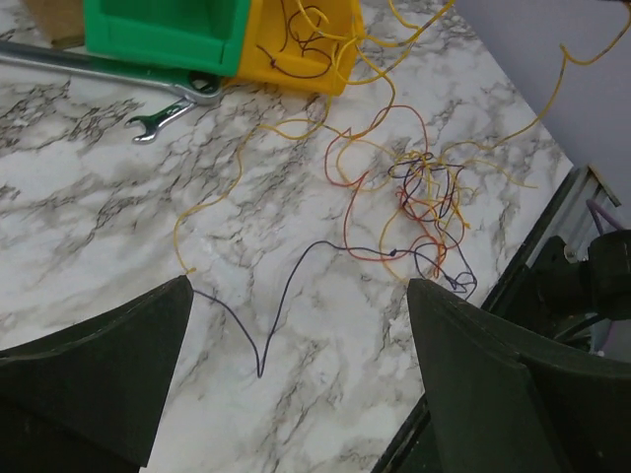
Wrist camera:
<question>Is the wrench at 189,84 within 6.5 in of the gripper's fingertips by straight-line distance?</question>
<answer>no</answer>
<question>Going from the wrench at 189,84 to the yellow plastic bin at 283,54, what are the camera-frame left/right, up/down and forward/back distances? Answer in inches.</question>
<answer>right by 3.3; up by 1.4; forward by 0.7</answer>
